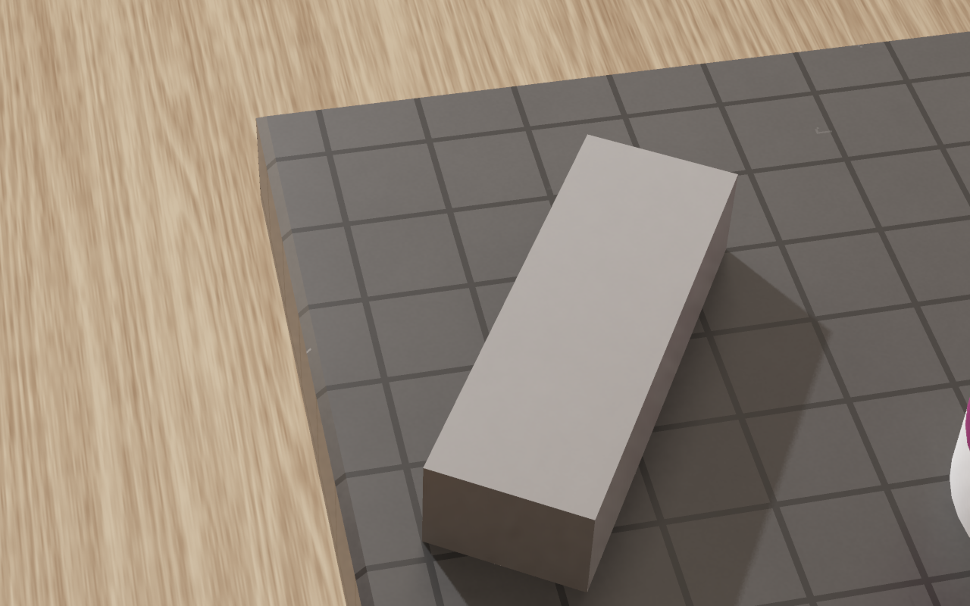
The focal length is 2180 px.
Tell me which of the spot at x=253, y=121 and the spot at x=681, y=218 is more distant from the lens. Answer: The spot at x=253, y=121
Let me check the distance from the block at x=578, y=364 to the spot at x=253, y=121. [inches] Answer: 55.6 inches
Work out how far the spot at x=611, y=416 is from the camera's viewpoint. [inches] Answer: 14.8 inches
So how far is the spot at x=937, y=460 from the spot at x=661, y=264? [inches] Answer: 2.4 inches
